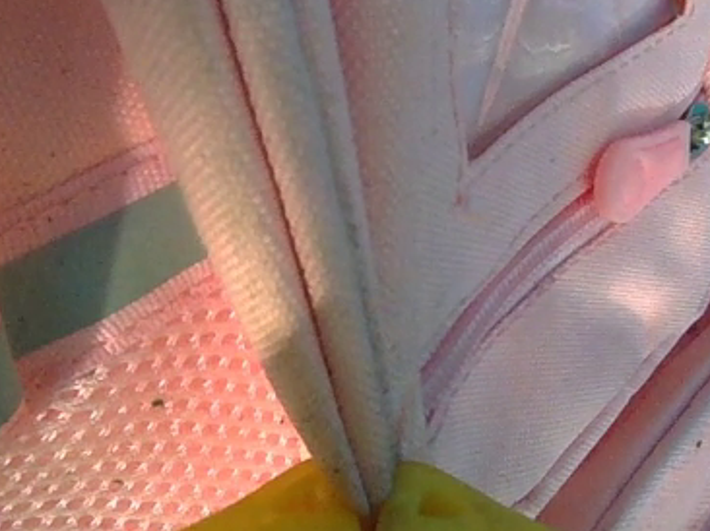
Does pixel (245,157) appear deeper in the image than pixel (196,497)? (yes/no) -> no
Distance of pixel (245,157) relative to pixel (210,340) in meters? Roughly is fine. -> Between pixel (210,340) and pixel (245,157), the distance is 0.03 metres.
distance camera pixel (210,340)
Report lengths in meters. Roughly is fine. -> Pixel (210,340) lies at roughly 0.10 metres from the camera.
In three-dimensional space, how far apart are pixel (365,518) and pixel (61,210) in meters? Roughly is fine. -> A string stretched from pixel (365,518) to pixel (61,210) would measure 0.05 metres.
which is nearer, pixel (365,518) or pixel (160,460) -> In the comparison between pixel (365,518) and pixel (160,460), the closer to the camera is pixel (365,518).
